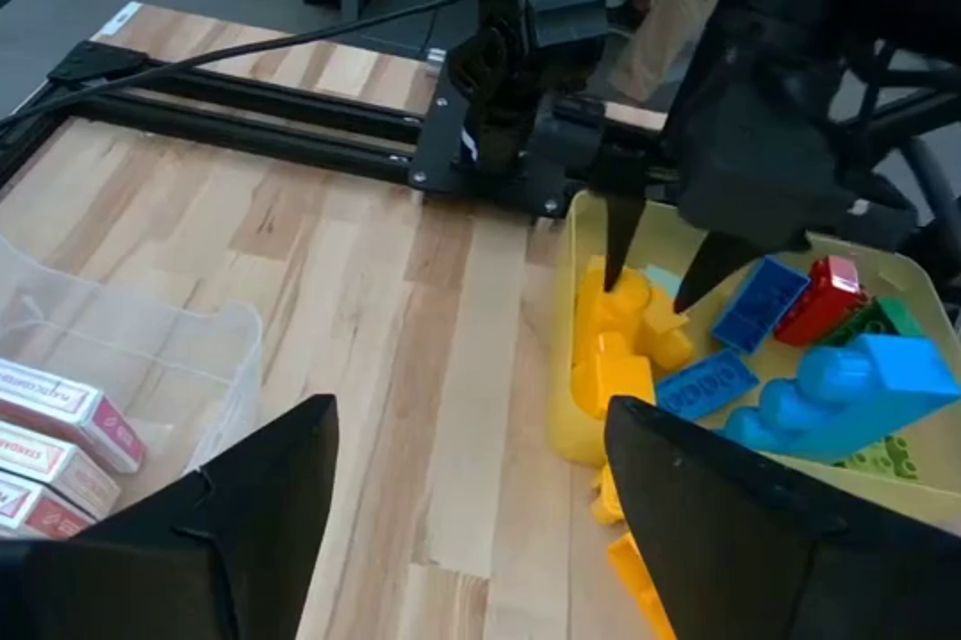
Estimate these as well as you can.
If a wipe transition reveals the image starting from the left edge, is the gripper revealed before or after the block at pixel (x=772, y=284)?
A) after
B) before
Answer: B
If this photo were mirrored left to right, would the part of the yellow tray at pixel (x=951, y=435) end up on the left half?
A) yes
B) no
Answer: A
